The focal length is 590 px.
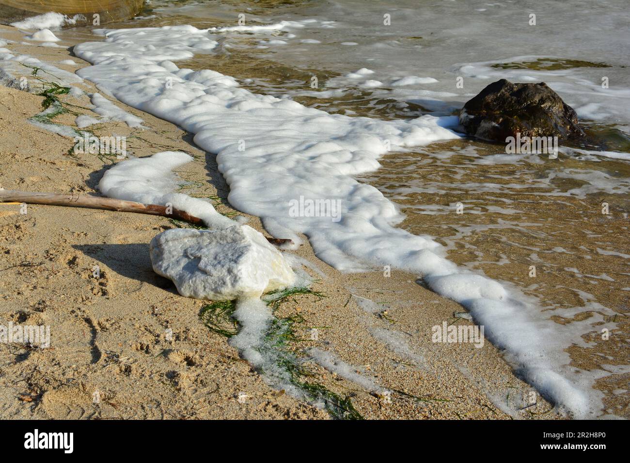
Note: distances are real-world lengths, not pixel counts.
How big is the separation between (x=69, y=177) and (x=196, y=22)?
29.3ft

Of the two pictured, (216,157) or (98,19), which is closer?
(216,157)

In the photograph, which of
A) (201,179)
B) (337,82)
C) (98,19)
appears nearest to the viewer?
(201,179)

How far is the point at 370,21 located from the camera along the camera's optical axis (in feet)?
42.9

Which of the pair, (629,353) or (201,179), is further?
(201,179)

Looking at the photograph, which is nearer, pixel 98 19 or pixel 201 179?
pixel 201 179

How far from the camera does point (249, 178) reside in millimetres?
5105

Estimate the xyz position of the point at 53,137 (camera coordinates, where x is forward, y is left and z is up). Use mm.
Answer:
(5227, 2309, 832)

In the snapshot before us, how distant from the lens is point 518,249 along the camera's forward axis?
4152mm

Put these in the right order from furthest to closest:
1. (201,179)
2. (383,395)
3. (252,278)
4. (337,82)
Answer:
(337,82) > (201,179) > (252,278) > (383,395)

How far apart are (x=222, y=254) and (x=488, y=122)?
4375mm

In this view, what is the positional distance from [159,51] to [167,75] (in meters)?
1.90

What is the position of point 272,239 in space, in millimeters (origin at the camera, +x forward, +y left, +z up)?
(4105, 294, -52)

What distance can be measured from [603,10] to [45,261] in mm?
14168

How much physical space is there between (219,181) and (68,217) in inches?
59.0

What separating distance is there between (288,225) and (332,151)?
1796 millimetres

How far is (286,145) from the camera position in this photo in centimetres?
605

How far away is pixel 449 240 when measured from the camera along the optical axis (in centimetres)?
426

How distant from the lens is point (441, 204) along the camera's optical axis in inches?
192

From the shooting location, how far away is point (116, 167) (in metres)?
4.87

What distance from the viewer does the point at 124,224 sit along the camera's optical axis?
3922mm

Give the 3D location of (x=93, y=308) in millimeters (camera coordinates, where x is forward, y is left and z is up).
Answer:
(2992, 1121, -388)
